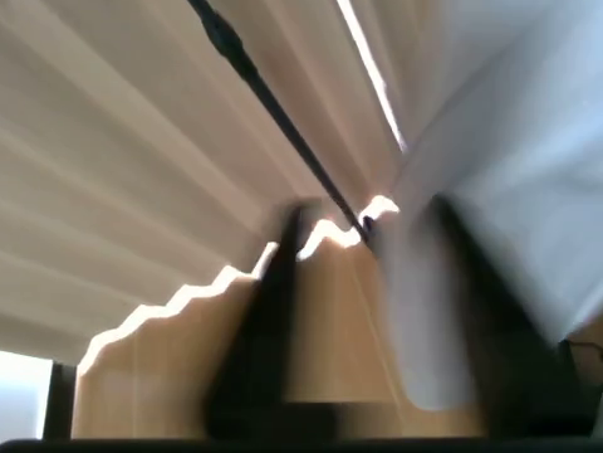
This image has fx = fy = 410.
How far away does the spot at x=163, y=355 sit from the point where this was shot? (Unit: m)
It's roughly 1.398 metres from the lens.
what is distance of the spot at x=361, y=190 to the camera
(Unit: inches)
45.6 inches, roughly.
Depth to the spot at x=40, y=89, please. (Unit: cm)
71.6 centimetres.
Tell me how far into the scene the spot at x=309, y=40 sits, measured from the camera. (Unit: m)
Looks like 0.746 metres.
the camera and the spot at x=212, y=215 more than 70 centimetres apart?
yes
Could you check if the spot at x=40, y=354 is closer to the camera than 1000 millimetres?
no
